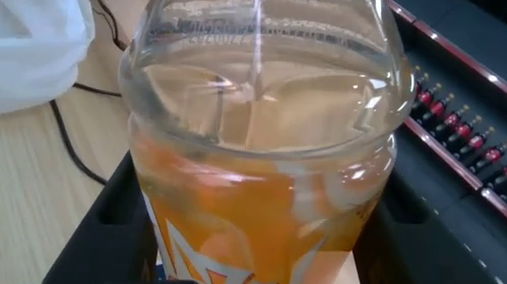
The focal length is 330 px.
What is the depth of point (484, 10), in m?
1.83
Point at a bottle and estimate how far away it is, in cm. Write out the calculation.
Position in the image: (445, 128)
Endpoints: (436, 137), (468, 107)
Span in pixels = sqrt((468 - 436)^2 + (137 - 107)^2) = 44 px
True span ≈ 20.9 cm
Distance from the camera = focal length * true span / span in pixels = 330 * 20.9 / 44 = 156.7 cm
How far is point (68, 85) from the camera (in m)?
0.35
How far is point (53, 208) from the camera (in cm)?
27.0
